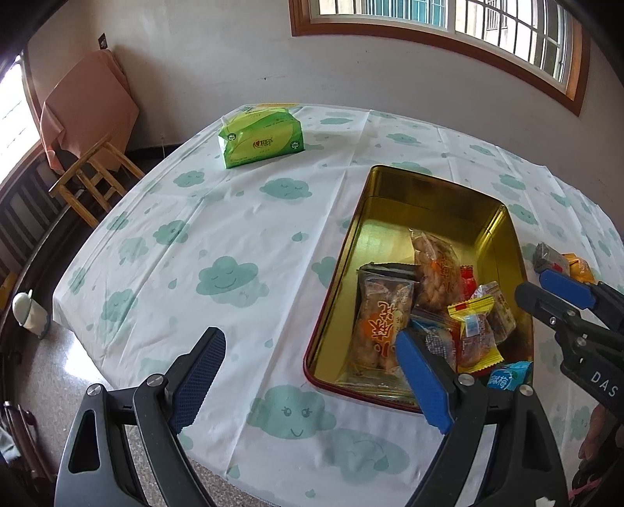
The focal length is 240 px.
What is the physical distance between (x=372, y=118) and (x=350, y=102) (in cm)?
75.8

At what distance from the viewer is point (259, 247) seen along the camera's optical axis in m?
0.256

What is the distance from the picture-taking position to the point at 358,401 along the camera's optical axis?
0.531 feet

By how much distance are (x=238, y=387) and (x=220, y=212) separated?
0.216 metres

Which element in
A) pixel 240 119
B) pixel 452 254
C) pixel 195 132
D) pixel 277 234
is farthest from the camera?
pixel 195 132

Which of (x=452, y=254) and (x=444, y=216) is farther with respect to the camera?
(x=444, y=216)

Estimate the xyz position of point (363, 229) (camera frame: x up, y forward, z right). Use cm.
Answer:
(3.9, 26.1, 5.8)

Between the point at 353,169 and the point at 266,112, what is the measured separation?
0.171m

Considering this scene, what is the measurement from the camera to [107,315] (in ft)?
0.696

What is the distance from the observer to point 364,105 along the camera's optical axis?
100.1 centimetres

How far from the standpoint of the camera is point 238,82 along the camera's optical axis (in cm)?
108.0

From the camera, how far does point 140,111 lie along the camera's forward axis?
1.372m

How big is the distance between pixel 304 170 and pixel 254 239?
0.140 metres

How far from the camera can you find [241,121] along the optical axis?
0.333 meters

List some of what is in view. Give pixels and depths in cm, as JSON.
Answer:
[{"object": "green tissue pack", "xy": [261, 137], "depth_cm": 33.3}, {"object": "cloud-print tablecloth", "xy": [234, 218], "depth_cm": 28.5}]

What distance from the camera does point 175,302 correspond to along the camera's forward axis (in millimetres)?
222

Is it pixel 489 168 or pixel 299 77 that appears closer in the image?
pixel 489 168

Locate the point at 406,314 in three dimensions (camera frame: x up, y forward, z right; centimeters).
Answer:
(-3.6, 16.3, 6.9)
